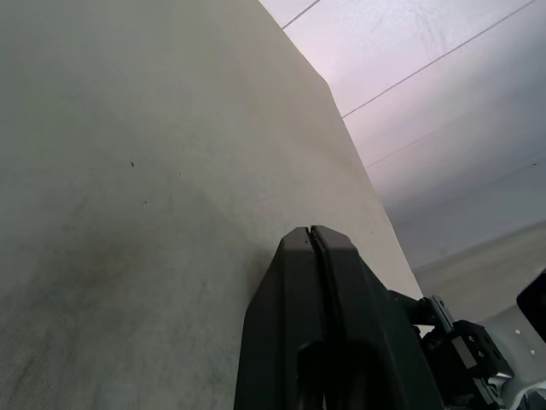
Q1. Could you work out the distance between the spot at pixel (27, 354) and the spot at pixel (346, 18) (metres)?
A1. Roughly 0.819 meters.

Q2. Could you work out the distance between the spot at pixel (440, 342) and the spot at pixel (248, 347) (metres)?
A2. Roughly 0.212 meters.

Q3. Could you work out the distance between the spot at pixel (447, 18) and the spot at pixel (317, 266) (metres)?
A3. Roughly 0.921 meters.

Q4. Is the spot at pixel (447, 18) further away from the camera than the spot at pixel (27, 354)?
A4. Yes

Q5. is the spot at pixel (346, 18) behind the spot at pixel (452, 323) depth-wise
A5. Yes

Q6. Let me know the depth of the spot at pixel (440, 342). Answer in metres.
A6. About 0.223 meters.

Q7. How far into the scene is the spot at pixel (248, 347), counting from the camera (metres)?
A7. Estimated at 0.061 meters.

